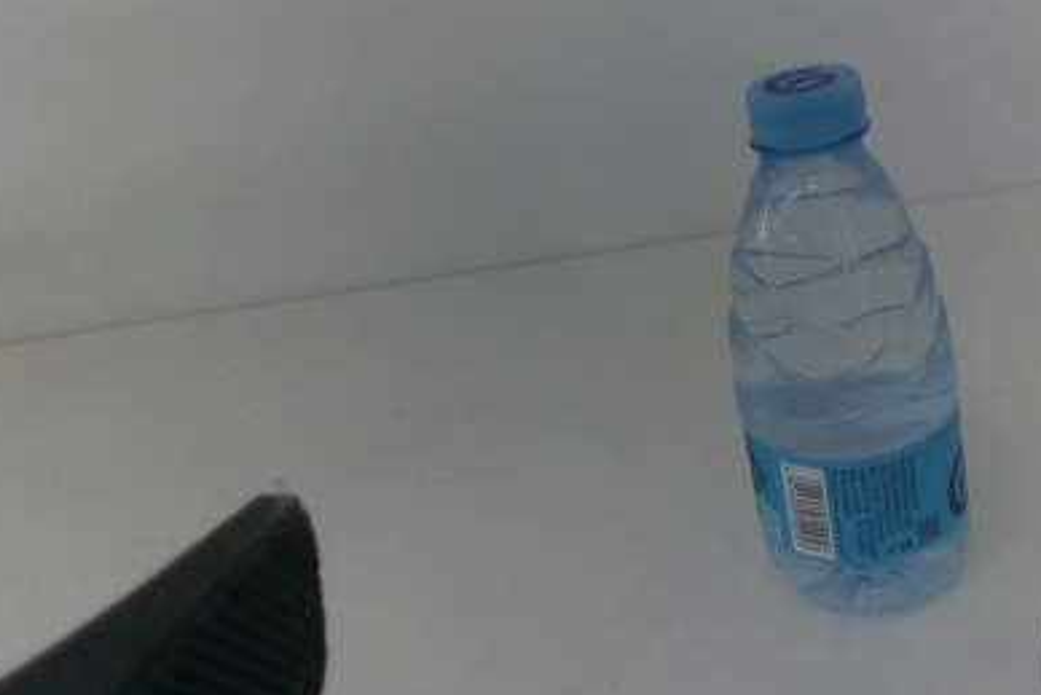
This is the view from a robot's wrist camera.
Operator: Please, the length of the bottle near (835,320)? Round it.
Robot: Approximately 6 in.
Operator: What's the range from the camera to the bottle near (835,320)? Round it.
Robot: Approximately 13 in.
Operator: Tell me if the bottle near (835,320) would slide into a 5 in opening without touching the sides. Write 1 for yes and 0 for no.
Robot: 1
